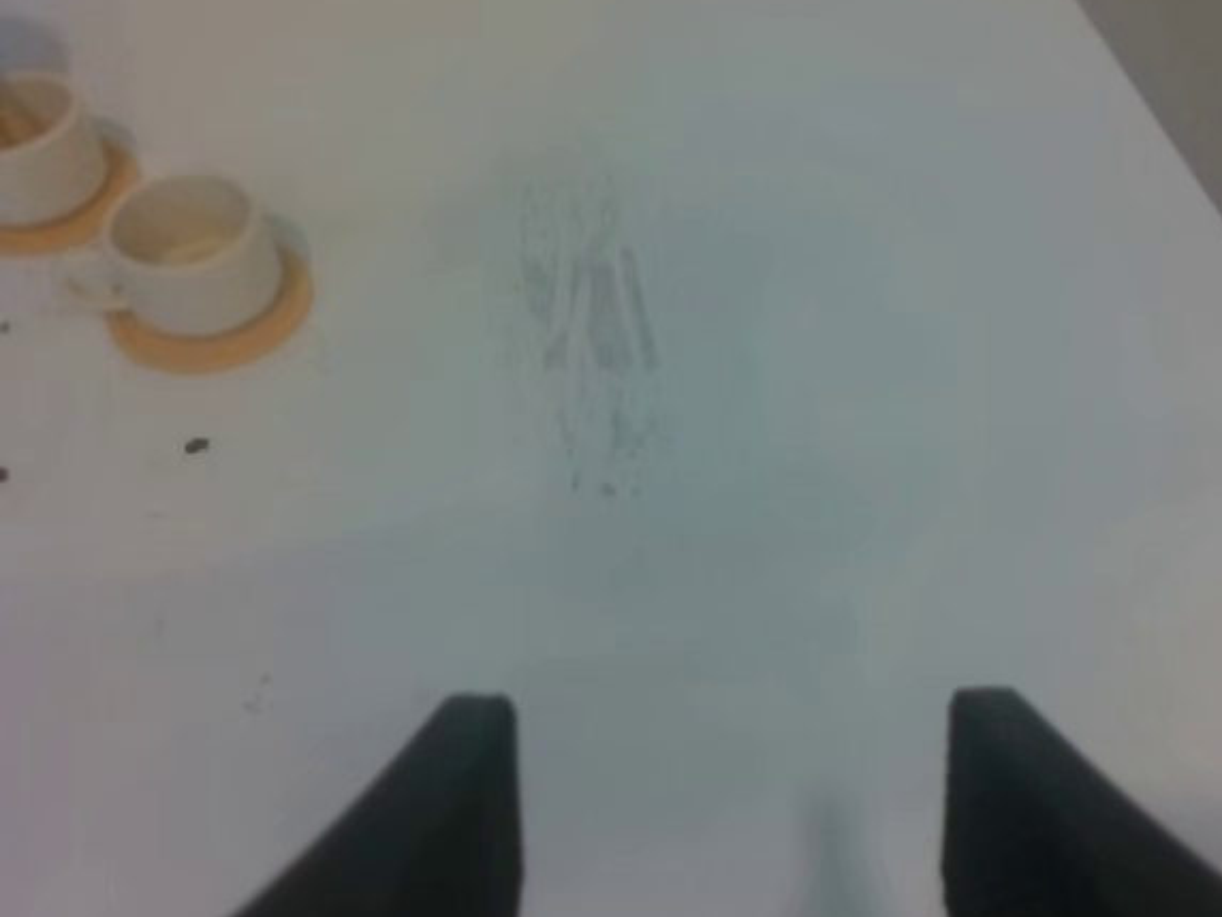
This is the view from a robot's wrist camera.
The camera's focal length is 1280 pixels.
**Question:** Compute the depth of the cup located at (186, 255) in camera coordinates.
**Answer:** The cup located at (186, 255) has a depth from the camera of 495 millimetres.

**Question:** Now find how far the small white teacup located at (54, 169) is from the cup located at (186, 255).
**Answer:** A straight line from the cup located at (186, 255) to the small white teacup located at (54, 169) would be 61 millimetres long.

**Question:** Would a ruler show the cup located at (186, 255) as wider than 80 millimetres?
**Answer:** nope

